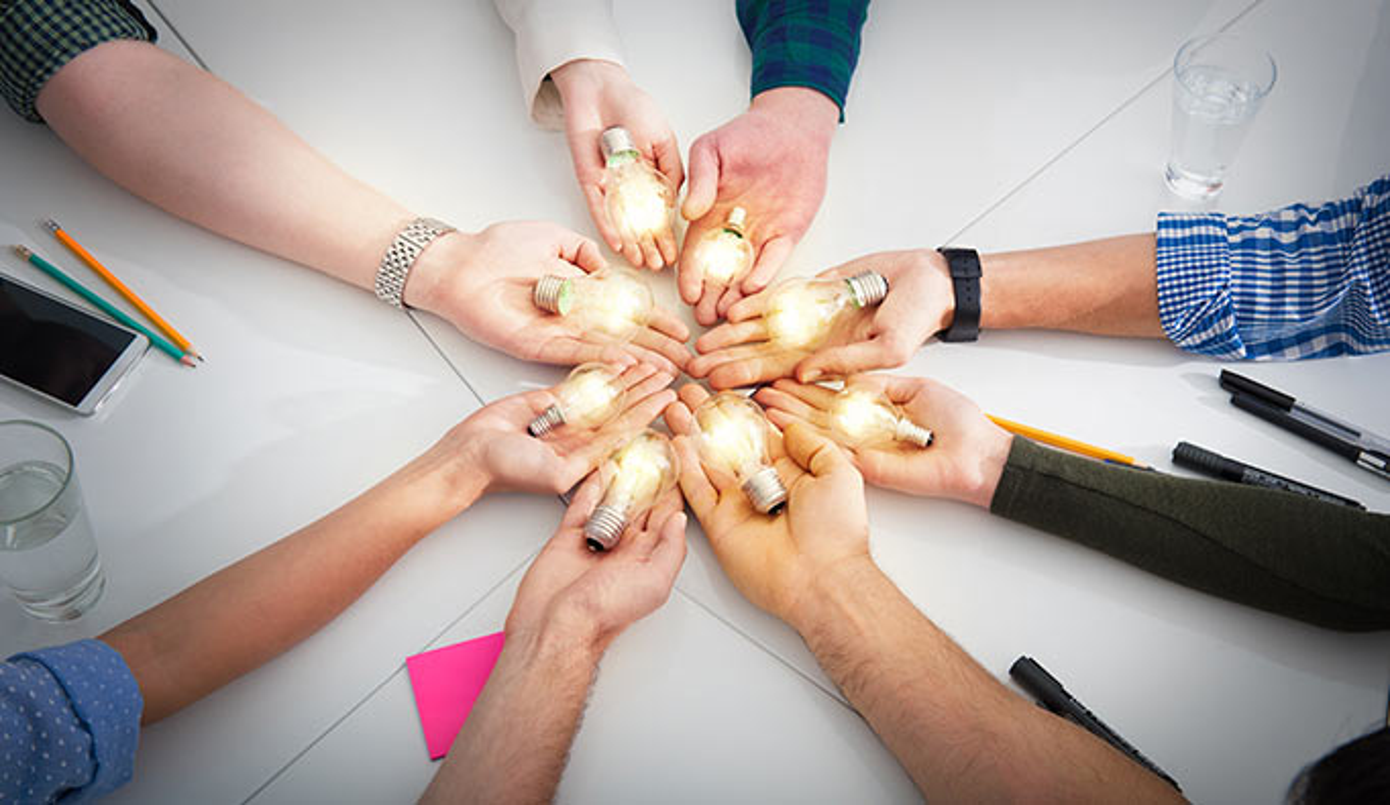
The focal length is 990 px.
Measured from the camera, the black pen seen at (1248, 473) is 27.2 inches away.
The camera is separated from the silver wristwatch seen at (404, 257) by 29.2 inches.
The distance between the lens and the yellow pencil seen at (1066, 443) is 28.1 inches.
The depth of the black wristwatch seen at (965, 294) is 29.3 inches.
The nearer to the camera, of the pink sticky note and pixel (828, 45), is the pink sticky note.
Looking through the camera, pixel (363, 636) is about 25.3 inches away.
